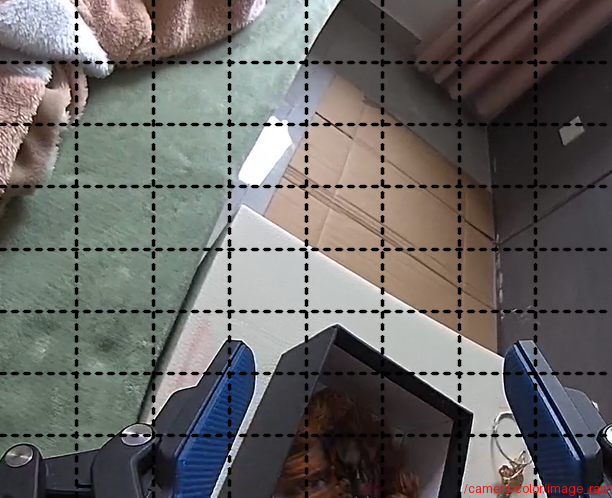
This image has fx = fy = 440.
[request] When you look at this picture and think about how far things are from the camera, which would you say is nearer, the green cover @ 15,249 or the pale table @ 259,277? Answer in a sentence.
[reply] Between the green cover @ 15,249 and the pale table @ 259,277, the one closer to the camera is the green cover.
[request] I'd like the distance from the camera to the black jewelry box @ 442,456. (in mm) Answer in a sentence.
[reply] The camera sees the black jewelry box @ 442,456 at a depth of 222 mm.
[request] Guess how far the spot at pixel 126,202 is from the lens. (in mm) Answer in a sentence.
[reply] The depth of the spot at pixel 126,202 is 243 mm.
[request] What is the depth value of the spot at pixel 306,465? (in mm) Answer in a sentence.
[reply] The distance from the camera to the spot at pixel 306,465 is 194 mm.
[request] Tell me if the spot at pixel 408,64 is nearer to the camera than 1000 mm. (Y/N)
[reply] N.
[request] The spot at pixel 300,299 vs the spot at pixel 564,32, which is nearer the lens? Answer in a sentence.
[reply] When the spot at pixel 300,299 and the spot at pixel 564,32 are compared by distance to the camera, the closer is the spot at pixel 300,299.
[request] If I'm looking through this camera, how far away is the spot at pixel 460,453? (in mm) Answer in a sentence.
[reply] The spot at pixel 460,453 lies at roughly 214 mm from the camera.
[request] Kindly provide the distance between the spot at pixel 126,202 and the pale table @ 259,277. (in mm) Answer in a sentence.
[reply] Going straight from the spot at pixel 126,202 to the pale table @ 259,277 covers 93 mm.
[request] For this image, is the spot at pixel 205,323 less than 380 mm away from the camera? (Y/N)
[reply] Y.
